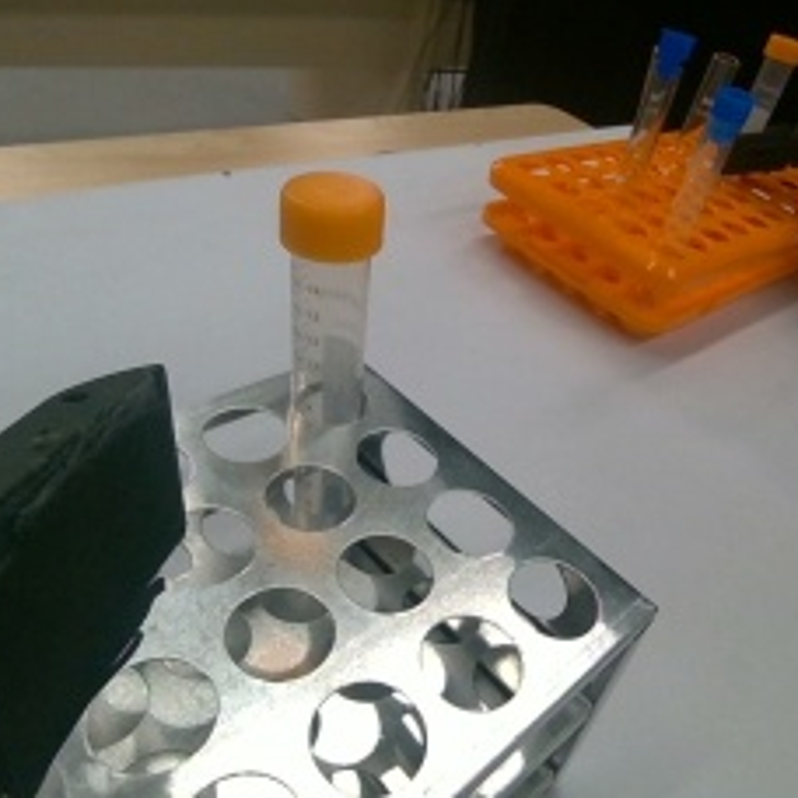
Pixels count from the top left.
Input: If the orange cap at [330, 201] drifted to the left in the image and the blue cap at [733, 103] didn't move, would the two get closer horizontally? Format: JSON
Output: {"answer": "no"}
Input: If a laser pointer's dot moved from the orange cap at [330, 201] to the blue cap at [733, 103] on a screen displaying this picture, would it travel left or right? Format: JSON
Output: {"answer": "right"}
